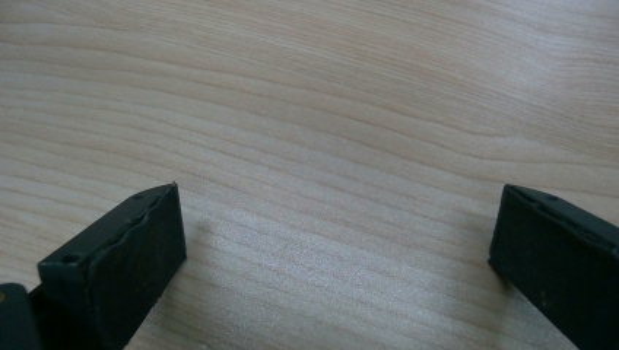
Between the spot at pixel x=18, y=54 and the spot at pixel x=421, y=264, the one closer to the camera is the spot at pixel x=421, y=264.
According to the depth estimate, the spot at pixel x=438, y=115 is 11.8 centimeters from the camera.
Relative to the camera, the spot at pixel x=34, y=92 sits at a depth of 12.5 centimeters.
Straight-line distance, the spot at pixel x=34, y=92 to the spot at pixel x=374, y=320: 15.1 centimeters.
